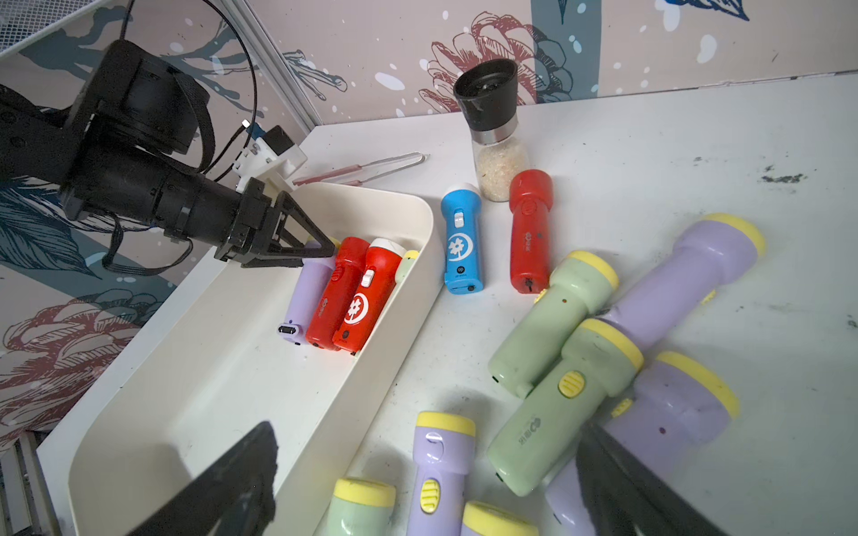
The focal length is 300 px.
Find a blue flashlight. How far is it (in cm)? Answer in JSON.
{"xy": [463, 202], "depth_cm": 33.5}
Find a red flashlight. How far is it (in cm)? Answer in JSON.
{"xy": [532, 190], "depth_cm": 30.6}
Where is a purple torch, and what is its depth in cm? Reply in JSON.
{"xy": [445, 432], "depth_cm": 20.9}
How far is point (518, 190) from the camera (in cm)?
31.6
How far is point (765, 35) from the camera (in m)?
0.33
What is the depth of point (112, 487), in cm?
28.0
